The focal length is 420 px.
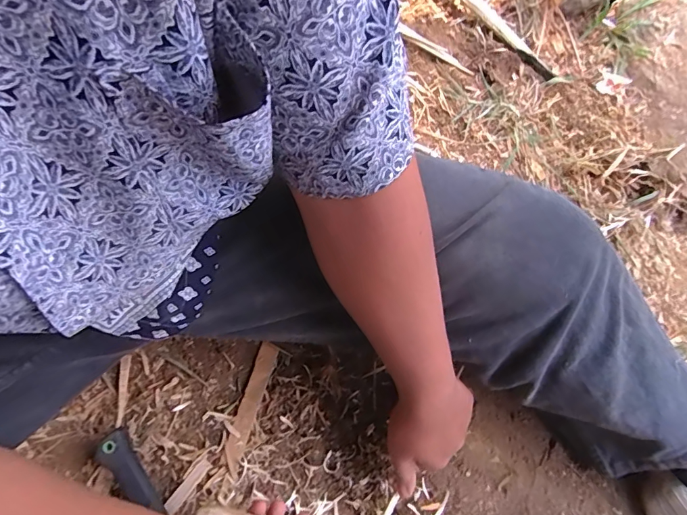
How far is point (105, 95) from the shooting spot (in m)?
0.197

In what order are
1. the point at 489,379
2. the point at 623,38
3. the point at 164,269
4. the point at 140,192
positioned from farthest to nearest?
the point at 623,38 → the point at 489,379 → the point at 164,269 → the point at 140,192

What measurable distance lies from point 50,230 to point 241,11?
0.155m

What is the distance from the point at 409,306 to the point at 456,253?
68 millimetres

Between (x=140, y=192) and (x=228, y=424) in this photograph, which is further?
(x=228, y=424)

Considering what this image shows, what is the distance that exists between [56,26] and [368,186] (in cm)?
15.8

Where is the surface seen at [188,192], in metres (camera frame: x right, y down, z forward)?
(-0.093, -0.040, 0.267)

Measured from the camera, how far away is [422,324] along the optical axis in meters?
0.324

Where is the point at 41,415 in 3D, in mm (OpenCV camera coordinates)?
(-238, 126, 359)

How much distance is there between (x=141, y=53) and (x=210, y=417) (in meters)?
0.415

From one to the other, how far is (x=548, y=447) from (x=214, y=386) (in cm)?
43.8

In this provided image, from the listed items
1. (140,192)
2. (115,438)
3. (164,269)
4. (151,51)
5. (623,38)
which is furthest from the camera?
(623,38)

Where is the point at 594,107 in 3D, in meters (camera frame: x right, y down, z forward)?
(0.430, -0.257, 0.684)

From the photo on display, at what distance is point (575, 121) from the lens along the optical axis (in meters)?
0.660

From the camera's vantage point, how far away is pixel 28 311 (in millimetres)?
282

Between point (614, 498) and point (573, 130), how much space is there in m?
0.549

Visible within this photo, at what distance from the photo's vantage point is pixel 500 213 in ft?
1.121

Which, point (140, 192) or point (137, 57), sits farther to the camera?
point (140, 192)

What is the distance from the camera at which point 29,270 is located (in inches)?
9.22

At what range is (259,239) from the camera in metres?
0.361

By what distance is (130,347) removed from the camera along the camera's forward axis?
408 millimetres

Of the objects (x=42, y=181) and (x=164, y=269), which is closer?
(x=42, y=181)

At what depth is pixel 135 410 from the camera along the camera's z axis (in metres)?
0.502
